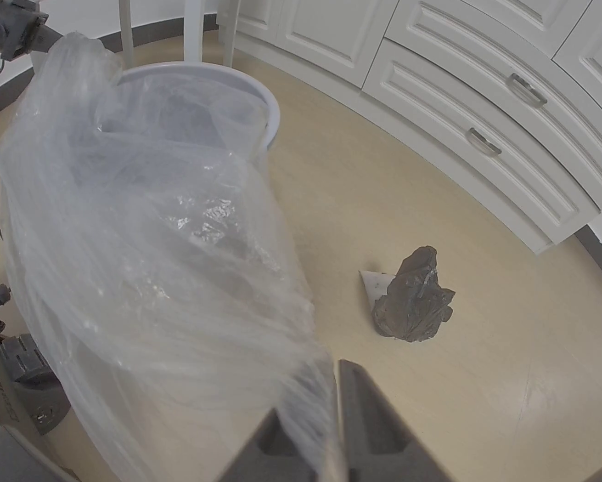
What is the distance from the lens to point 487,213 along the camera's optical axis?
603mm

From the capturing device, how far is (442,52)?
0.44 metres

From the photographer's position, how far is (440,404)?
0.986 ft

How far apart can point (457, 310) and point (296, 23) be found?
97.2cm

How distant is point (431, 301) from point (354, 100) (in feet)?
2.36

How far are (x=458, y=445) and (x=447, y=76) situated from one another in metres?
0.81

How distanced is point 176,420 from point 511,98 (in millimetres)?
893

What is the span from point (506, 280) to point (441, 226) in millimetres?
231

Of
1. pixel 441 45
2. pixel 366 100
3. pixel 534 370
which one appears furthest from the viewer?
pixel 366 100

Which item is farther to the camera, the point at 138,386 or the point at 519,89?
the point at 519,89

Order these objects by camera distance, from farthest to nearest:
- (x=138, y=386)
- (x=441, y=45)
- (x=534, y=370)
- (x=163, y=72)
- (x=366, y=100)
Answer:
(x=366, y=100), (x=441, y=45), (x=534, y=370), (x=138, y=386), (x=163, y=72)

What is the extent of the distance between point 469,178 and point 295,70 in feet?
2.37

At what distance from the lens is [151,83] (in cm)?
23.2

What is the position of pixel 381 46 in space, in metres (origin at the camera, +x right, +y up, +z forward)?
(0.214, 0.554, 0.534)

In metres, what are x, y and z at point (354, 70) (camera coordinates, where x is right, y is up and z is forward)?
(0.155, 0.535, 0.638)

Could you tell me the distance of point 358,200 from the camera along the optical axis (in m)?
0.51

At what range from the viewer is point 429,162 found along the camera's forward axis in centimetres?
66.9

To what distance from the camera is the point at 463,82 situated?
0.45 meters

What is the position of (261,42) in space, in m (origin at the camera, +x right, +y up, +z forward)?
(-0.175, 0.778, 0.777)

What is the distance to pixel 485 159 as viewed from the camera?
532 millimetres

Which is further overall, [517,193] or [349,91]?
[349,91]

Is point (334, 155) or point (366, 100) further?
point (366, 100)

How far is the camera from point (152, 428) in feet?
0.75
